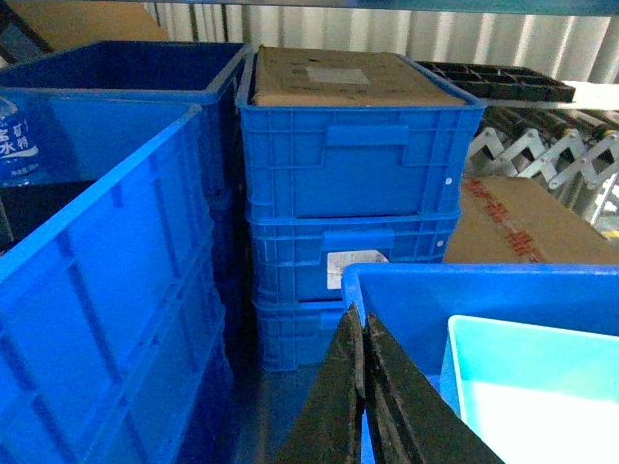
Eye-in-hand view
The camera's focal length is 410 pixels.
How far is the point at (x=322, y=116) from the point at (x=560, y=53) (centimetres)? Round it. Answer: Approx. 138cm
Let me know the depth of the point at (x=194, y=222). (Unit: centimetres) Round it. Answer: Approx. 49cm
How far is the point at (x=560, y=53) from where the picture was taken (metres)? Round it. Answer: Approx. 1.43m
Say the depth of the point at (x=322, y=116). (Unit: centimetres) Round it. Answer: Approx. 50cm
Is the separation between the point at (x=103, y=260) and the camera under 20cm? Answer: No
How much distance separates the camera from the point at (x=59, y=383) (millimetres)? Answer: Approx. 258mm
